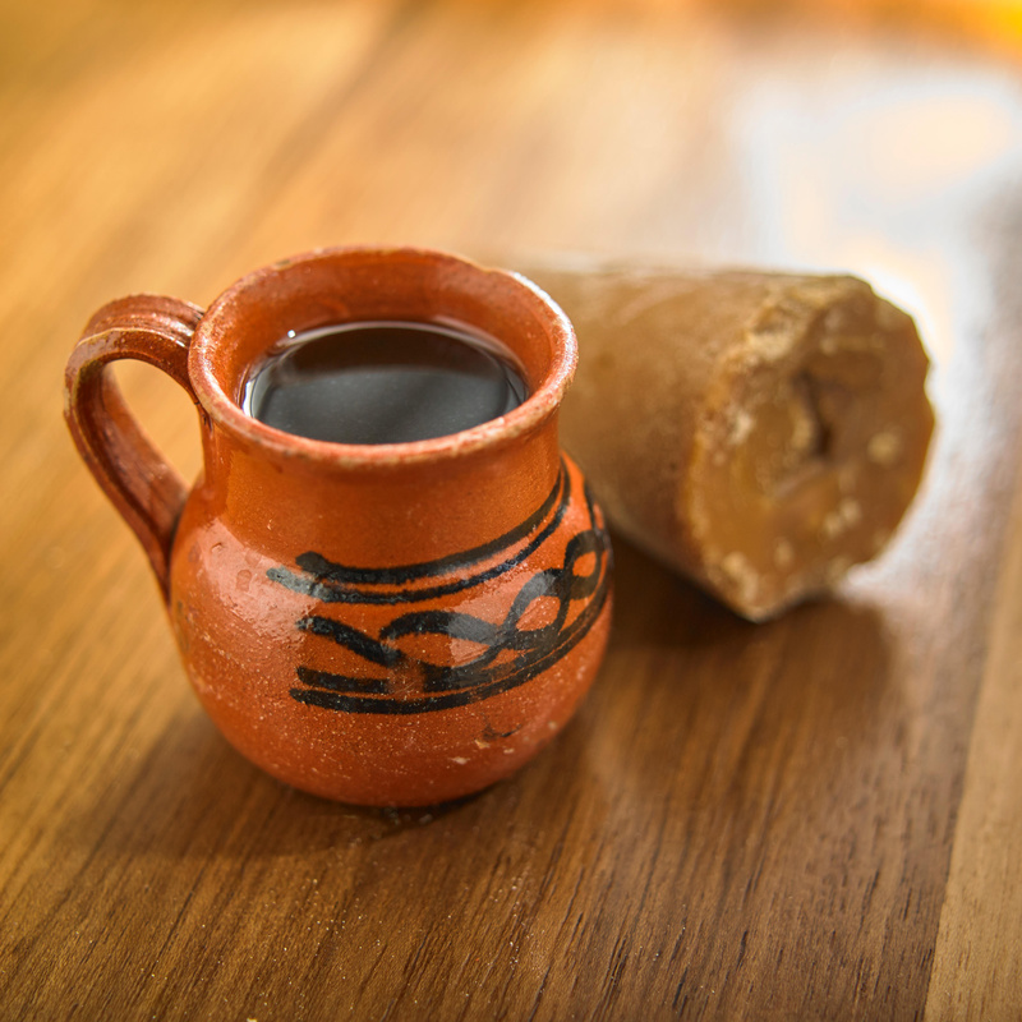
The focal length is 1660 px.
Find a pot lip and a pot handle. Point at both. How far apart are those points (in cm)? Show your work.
Pot lip: at (385, 452), depth ≈ 28.6 cm
Pot handle: at (115, 420), depth ≈ 33.4 cm
Gap across the image ≈ 5.8 cm
Depth gap = 33.4 - 28.6 = 4.8 cm
Straight-line distance = √(gap across the image² + depth gap²) = √(5.8² + 4.8²) = 7.5 cm
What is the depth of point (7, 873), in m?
0.34
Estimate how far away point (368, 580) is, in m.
0.30
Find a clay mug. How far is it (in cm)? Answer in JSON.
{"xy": [360, 539], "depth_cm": 29.9}
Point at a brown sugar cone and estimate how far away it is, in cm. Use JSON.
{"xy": [746, 419], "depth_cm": 36.6}
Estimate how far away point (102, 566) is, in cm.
40.1
